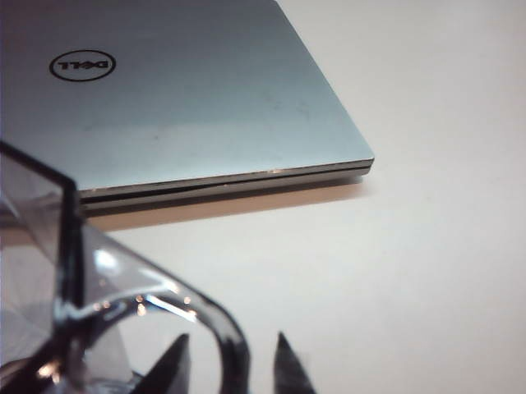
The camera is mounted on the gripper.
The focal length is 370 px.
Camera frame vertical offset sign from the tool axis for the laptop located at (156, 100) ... Up.
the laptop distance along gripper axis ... 16.1 cm.
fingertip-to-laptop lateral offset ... 6.1 cm left.
